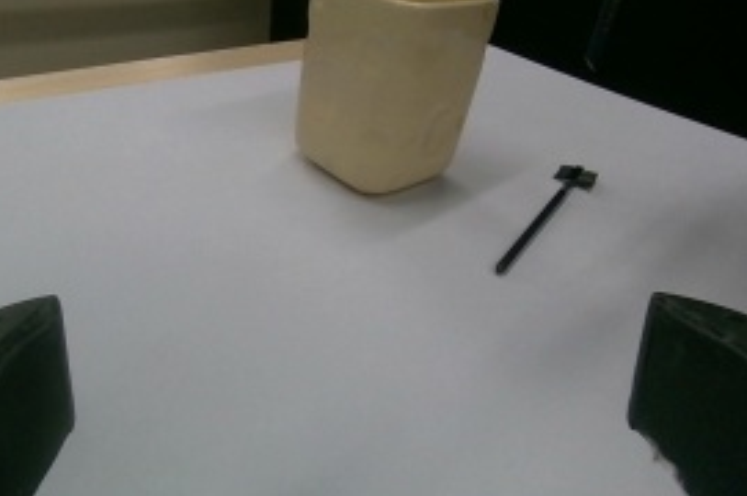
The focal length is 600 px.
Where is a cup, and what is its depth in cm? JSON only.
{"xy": [392, 78], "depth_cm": 30.7}
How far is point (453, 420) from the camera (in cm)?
22.6
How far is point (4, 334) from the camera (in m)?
0.074
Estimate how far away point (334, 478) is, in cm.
20.0
